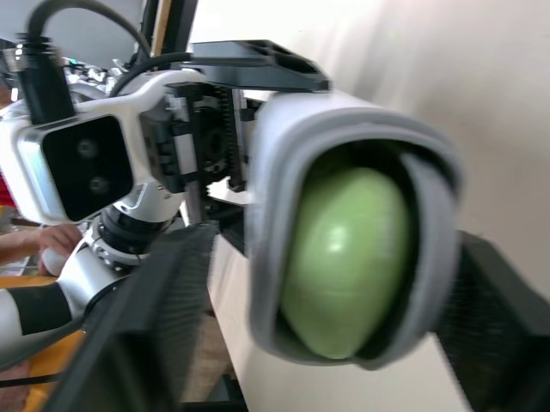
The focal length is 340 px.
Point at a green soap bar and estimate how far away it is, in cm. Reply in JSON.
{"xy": [350, 242], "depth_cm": 6.3}
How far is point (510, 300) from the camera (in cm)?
6.1
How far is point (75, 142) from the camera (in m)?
0.14
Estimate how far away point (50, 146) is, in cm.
13.1
